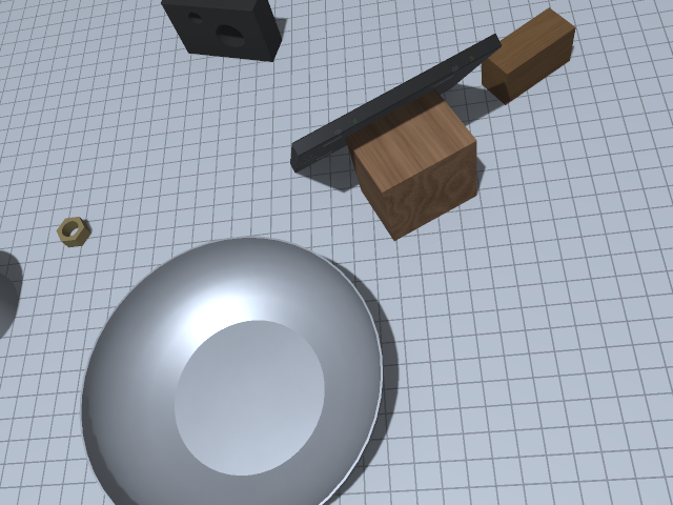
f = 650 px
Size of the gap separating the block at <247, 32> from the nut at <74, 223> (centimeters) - 17 cm
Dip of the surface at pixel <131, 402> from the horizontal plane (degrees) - 33°
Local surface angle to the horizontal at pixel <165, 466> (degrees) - 28°
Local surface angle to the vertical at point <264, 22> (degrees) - 0°
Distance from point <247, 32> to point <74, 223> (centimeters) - 19 cm
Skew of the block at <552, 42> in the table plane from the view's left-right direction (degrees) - 34°
